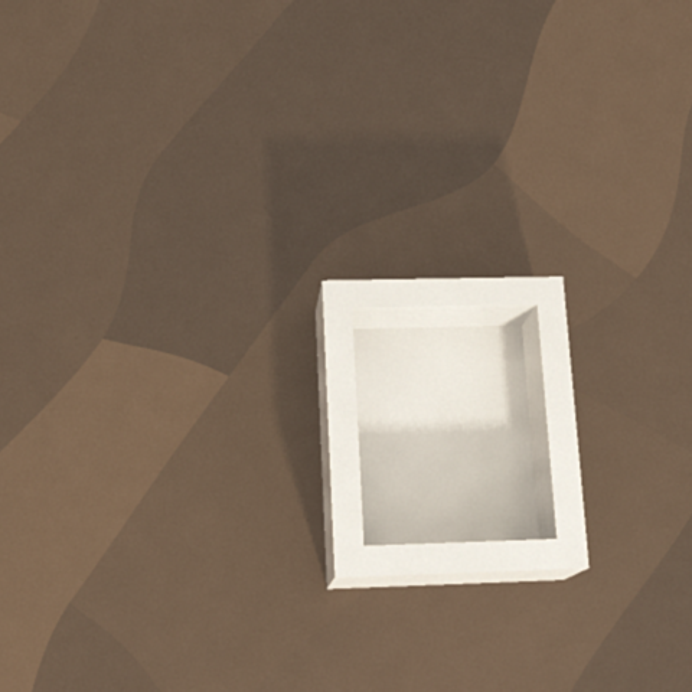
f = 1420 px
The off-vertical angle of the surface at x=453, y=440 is 90 deg.
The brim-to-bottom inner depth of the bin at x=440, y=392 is 2.0 cm.
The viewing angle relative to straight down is 16 deg.
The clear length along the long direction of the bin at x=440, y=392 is 6.3 cm.
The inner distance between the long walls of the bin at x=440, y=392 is 5.0 cm.
